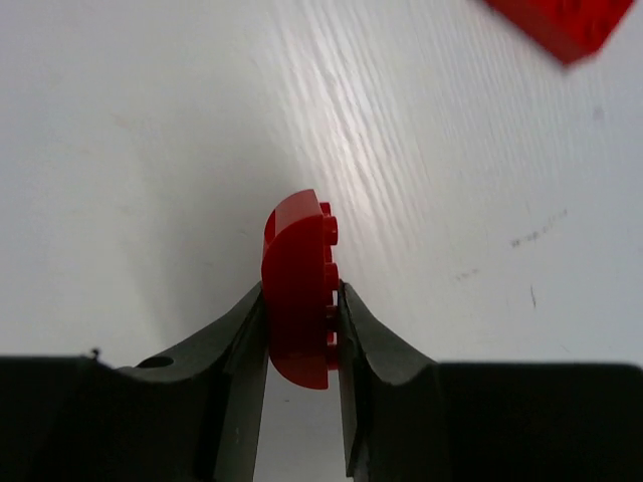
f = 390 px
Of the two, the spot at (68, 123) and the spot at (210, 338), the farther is the spot at (68, 123).
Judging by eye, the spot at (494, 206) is seven inches from the camera.
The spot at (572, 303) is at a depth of eight inches.
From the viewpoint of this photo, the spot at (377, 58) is seven inches away.
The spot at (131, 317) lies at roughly seven inches from the camera.
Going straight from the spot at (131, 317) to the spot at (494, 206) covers seven inches.
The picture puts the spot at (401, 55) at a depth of seven inches.
